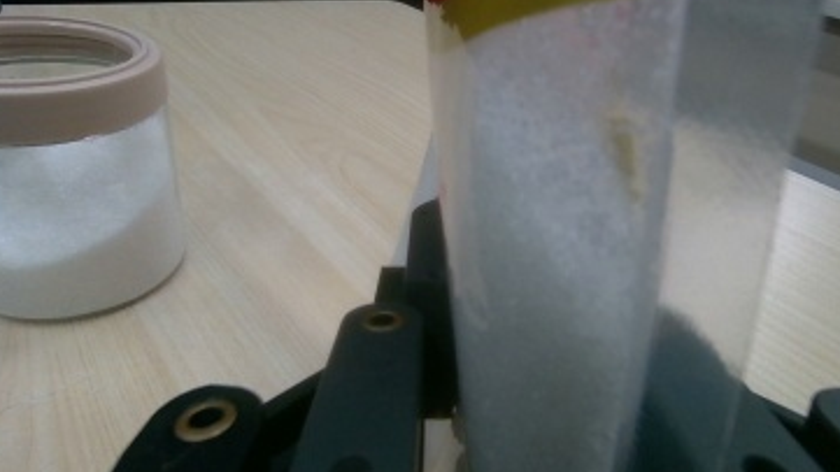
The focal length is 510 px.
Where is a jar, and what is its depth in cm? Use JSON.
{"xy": [57, 170], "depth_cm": 15.8}
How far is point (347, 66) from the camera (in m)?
0.49
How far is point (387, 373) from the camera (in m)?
0.06
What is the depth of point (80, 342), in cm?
18.6
